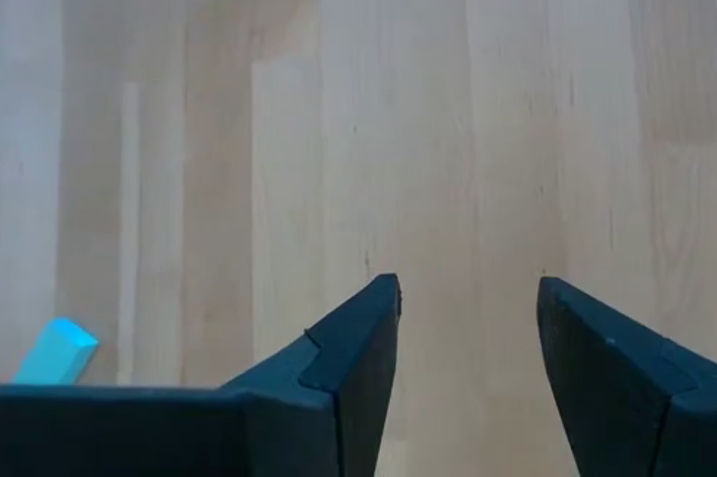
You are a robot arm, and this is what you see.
Left of the end effector or right of it, where's the teal block? Use a full sentence.
From the hand's current position, the teal block is to the left.

Homework: in the wrist camera image, how far above or below the gripper axis is the teal block? Use a full sentence.
In the end effector's frame, the teal block's up/down displacement from the approach line is 12.8 centimetres down.

What's the forward offset of the teal block from the fingertips along the tool axis? Use a full sentence.
The axial distance from the jaws to the teal block is 15.0 centimetres.

